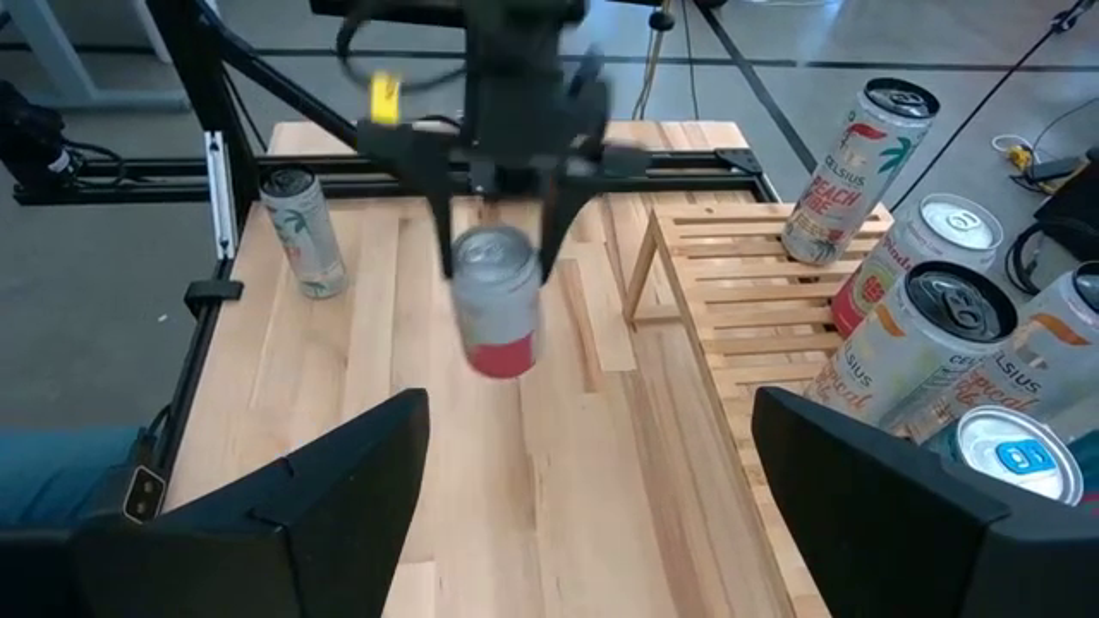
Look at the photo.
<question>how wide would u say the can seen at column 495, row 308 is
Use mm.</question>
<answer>61mm</answer>
